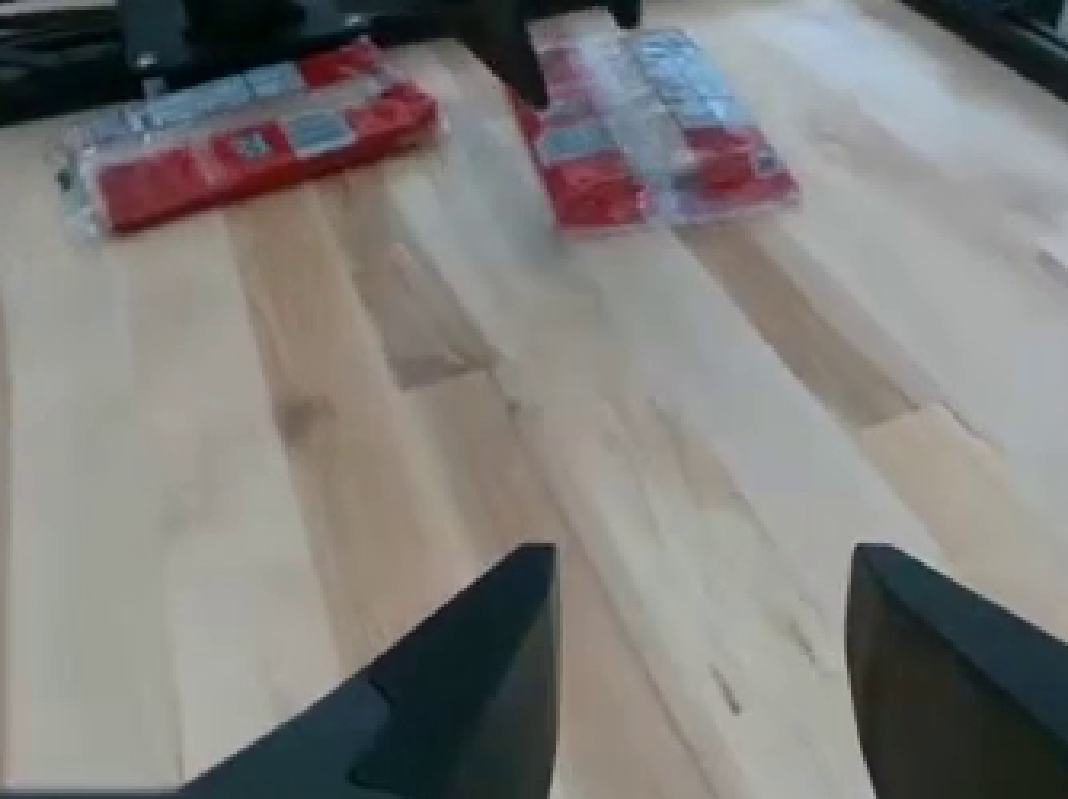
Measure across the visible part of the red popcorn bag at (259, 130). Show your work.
True size ≈ 16.9 cm
Opposite edges: (66, 186), (413, 86)
Size in pixels = √((413 − 66)² + (186 − 86)²) = 361 px
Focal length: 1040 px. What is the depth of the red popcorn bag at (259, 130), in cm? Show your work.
Depth = focal length × true size / size in pixels = 1040 × 16.9 / 361 = 48.7 cm
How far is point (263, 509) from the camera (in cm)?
33.3
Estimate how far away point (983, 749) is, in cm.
7.4
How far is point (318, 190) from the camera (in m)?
0.474
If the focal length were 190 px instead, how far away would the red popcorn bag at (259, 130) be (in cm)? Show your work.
Depth = focal length × true size / size in pixels = 190 × 16.9 / 361 = 8.9 cm
